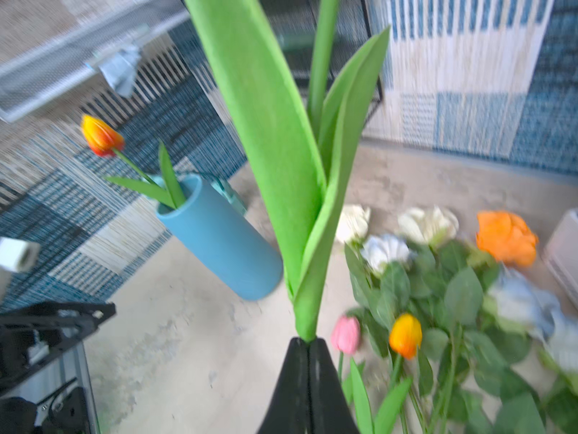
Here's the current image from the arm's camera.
Camera distance of the spot at pixel 460,27? (in cm) Use a full sentence.
The spot at pixel 460,27 lies at roughly 34.5 cm from the camera.
Camera distance of the spot at pixel 492,204? (in cm) Use a full sentence.
The spot at pixel 492,204 lies at roughly 37.0 cm from the camera.
Camera distance of the spot at pixel 446,362? (in cm) Use a full sentence.
The spot at pixel 446,362 lies at roughly 26.7 cm from the camera.
Camera distance of the spot at pixel 173,140? (in cm) Use a full sentence.
The spot at pixel 173,140 lies at roughly 67.0 cm from the camera.
Camera distance of the spot at pixel 159,327? (in cm) Use a full sentence.
The spot at pixel 159,327 lies at roughly 50.5 cm from the camera.
Camera distance of the spot at pixel 462,276? (in cm) Use a full sentence.
The spot at pixel 462,276 lies at roughly 28.5 cm from the camera.
